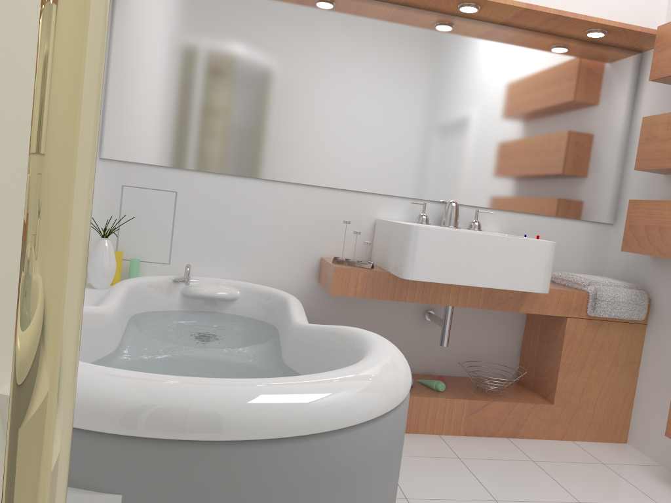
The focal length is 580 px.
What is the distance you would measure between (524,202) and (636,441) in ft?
4.10

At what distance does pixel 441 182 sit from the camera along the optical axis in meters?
2.85

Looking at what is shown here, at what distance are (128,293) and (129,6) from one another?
126 centimetres

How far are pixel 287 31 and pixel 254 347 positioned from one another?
1.46 meters

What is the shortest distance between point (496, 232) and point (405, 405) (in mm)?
1872

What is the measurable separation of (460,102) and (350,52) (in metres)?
0.59

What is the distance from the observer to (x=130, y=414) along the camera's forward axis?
0.88m

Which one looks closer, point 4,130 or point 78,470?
point 4,130

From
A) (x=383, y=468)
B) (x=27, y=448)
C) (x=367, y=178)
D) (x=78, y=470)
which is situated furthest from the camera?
(x=367, y=178)

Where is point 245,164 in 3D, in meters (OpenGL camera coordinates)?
(-0.41, 0.40, -2.67)

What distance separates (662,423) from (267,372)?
6.22 feet

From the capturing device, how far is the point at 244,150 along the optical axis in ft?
8.73

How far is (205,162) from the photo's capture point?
263 cm

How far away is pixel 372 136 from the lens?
276 centimetres

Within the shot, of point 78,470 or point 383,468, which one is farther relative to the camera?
point 383,468

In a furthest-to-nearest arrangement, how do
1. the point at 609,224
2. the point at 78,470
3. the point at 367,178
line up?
the point at 609,224, the point at 367,178, the point at 78,470

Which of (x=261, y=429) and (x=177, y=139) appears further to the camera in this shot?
(x=177, y=139)

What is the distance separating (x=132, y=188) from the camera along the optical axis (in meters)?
2.60

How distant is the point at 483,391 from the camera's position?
2.76 meters

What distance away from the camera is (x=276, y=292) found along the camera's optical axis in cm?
249

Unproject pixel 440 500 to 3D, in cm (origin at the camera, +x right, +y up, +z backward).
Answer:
(36, -86, -200)

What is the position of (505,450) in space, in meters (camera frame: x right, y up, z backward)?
(0.74, -0.86, -2.52)

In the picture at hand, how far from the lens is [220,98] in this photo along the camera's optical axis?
2.62 metres
